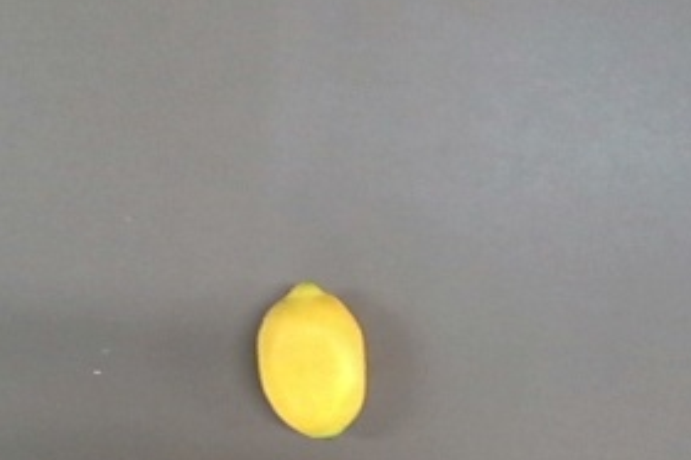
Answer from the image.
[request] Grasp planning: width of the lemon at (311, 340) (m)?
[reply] 0.061m
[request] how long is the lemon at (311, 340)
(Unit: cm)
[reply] 8.9cm
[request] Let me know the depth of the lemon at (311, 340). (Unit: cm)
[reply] 54.1cm
